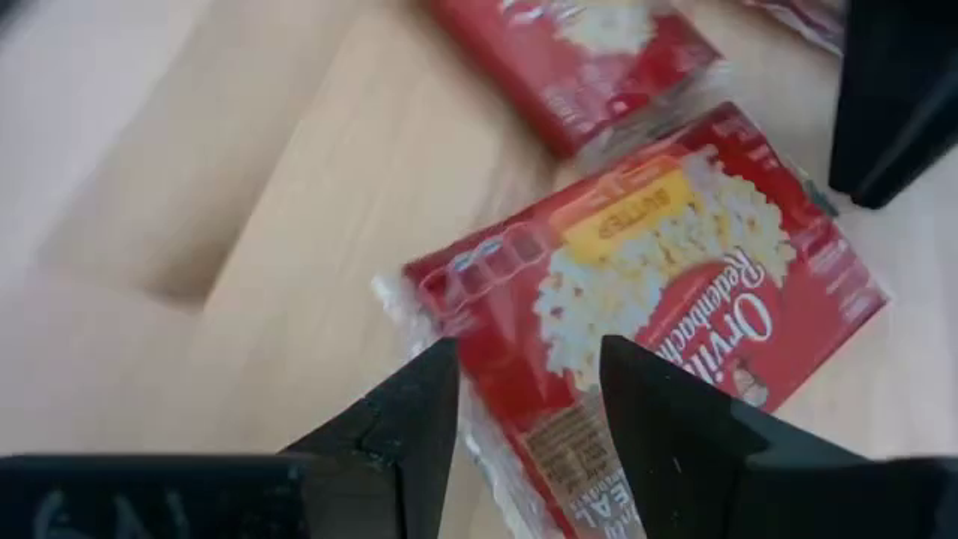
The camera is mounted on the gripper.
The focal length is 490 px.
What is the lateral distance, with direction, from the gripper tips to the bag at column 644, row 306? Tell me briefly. 4.3 cm right, approximately.
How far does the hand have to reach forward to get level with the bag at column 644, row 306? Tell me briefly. Roughly 4.8 cm ahead of the tips.
